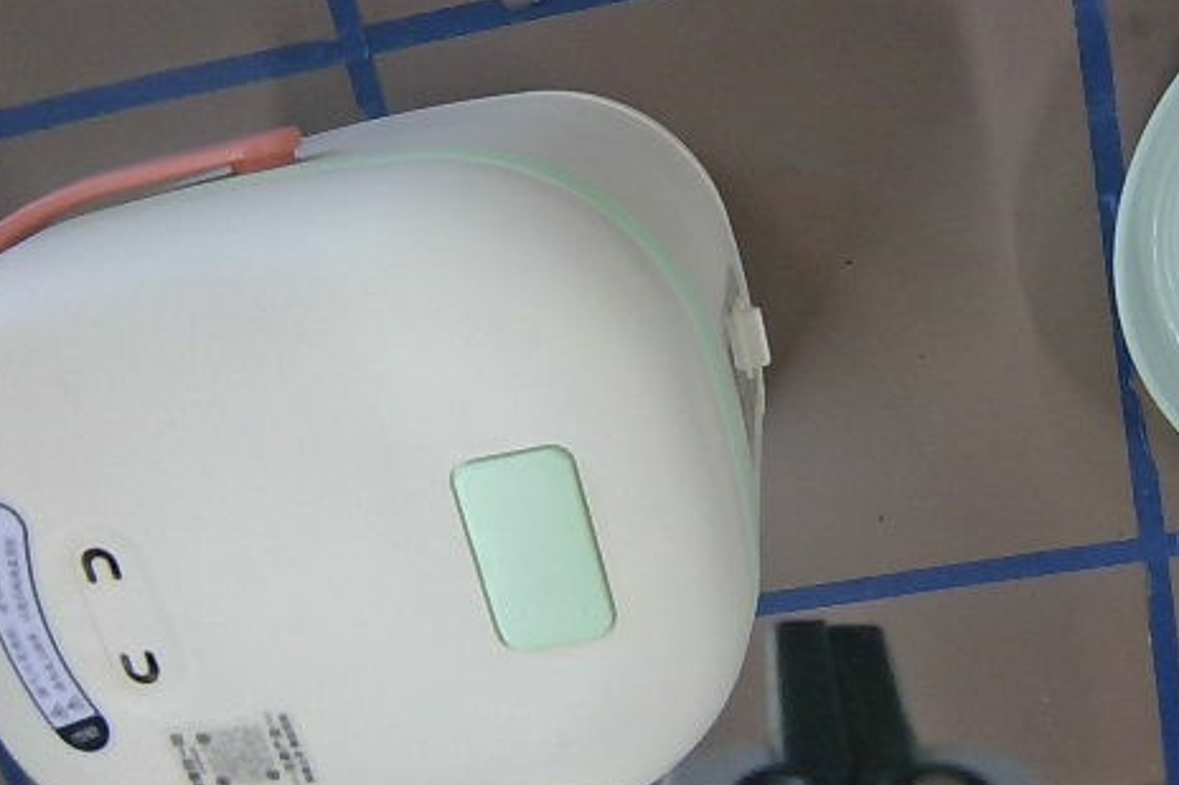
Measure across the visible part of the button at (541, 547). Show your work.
Actual size ≈ 2.5 cm
Endpoints: (476, 565), (592, 534)
Apparent size = √((592 - 476)² + (565 - 534)²) = 120 px
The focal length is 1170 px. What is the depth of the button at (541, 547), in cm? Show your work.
Depth = focal length × actual size / apparent size = 1170 × 2.5 / 120 = 24.4 cm
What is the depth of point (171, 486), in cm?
24.3
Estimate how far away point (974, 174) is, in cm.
40.2
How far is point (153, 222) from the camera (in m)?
0.244
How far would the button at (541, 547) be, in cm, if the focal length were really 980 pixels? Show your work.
Depth = focal length × actual size / apparent size = 980 × 2.5 / 120 = 20.4 cm
